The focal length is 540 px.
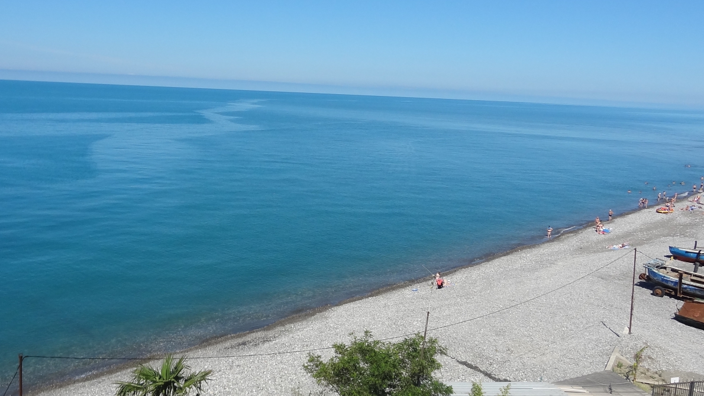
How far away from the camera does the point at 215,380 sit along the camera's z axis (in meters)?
27.3

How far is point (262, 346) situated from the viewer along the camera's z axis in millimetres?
32066

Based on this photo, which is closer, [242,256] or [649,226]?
[242,256]

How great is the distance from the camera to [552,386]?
20.4m

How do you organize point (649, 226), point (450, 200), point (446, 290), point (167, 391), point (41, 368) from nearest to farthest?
point (167, 391) → point (41, 368) → point (446, 290) → point (649, 226) → point (450, 200)

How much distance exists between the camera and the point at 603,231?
197 ft

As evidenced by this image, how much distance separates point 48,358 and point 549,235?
49.8 metres

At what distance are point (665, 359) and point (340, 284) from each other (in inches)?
925

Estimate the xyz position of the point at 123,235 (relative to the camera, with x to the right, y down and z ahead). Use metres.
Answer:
(-22.71, 3.74, 52.73)

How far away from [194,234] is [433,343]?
39.8m

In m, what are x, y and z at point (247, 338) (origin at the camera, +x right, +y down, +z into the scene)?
(-6.65, 8.93, 33.75)

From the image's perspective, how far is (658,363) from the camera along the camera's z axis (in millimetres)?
28074

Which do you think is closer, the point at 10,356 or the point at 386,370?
the point at 386,370

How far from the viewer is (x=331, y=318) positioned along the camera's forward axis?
3666 cm

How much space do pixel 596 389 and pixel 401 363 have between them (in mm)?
8477

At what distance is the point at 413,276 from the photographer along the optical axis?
4701 cm

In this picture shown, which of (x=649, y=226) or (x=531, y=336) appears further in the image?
(x=649, y=226)

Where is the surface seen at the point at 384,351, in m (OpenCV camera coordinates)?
(1.08, 5.13, 17.78)

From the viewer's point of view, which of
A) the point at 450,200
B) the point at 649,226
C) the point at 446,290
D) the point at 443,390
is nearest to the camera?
the point at 443,390

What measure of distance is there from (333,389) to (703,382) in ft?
50.5

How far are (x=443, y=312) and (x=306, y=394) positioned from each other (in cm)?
1404

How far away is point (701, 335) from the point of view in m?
32.4

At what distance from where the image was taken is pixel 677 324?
34.2 m
